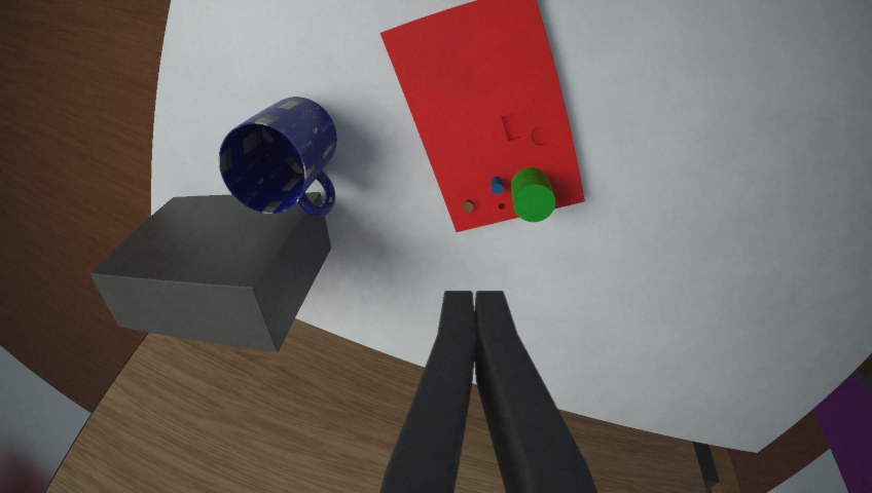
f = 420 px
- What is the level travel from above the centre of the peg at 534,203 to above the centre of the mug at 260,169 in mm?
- 227mm
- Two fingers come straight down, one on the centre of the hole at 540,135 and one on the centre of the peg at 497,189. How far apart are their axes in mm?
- 59mm
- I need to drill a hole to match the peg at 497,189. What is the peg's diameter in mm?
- 11mm
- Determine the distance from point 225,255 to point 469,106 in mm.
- 243mm
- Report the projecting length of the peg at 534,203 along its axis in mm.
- 37mm
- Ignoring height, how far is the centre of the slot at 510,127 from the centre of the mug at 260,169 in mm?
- 202mm
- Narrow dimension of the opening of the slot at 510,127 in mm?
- 11mm
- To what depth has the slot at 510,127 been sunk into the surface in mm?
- 4mm
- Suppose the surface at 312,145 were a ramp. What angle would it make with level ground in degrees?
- 90 deg
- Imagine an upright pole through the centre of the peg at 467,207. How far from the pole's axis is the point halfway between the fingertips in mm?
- 82mm
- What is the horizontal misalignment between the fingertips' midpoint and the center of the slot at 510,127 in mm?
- 28mm
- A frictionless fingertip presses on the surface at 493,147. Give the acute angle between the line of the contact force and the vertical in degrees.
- 0 deg
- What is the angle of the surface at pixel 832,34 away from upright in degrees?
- 90 deg
